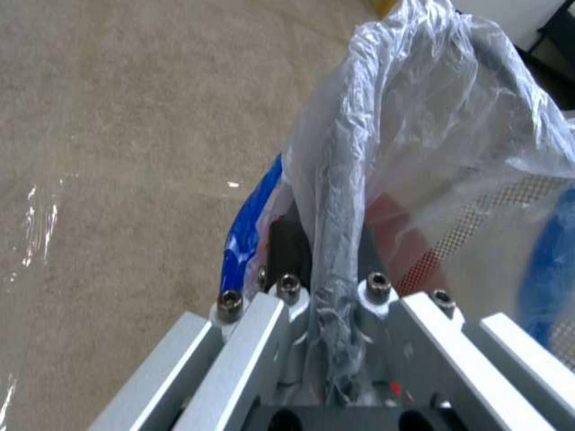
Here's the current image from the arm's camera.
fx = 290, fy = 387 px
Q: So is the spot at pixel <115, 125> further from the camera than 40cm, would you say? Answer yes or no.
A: Yes
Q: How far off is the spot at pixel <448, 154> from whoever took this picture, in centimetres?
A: Approximately 15.6cm
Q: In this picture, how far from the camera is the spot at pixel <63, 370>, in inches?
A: Approximately 14.8in
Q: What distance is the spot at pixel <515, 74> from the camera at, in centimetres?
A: Approximately 13.3cm
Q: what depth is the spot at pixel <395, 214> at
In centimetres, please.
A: Approximately 18.8cm
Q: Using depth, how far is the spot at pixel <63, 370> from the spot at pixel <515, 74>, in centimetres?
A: Approximately 50.7cm
